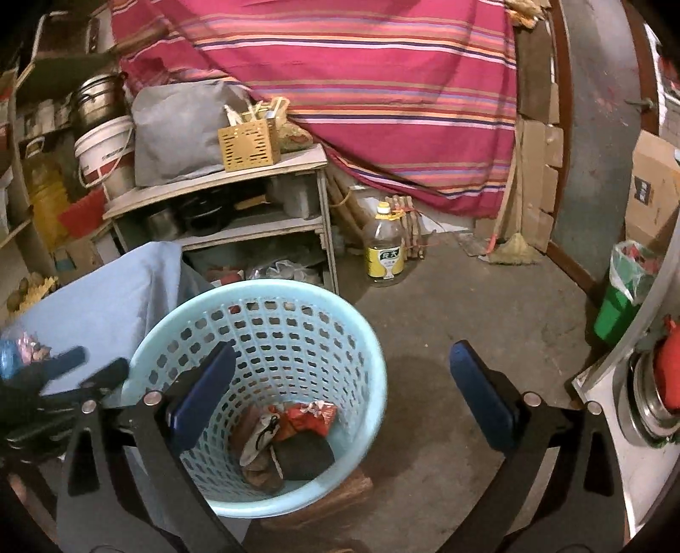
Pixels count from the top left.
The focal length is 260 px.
Of the spot at (x=421, y=180) and the spot at (x=426, y=89), the camera is farther from the spot at (x=421, y=180).
Of the spot at (x=209, y=458) and the spot at (x=184, y=246), the camera is farther from the spot at (x=184, y=246).
Of the spot at (x=450, y=115) and the spot at (x=511, y=373), the camera is farther from the spot at (x=450, y=115).
From the spot at (x=426, y=89) to the spot at (x=450, y=115) it is 16.0 cm.
From where the picture was taken, the spot at (x=220, y=73) is about 73.9 cm away.
The spot at (x=184, y=246) and the spot at (x=511, y=373) are 119.3 cm apart.
The Euclidean distance from the spot at (x=421, y=180) to the spot at (x=220, y=73) measures 98.7 cm.
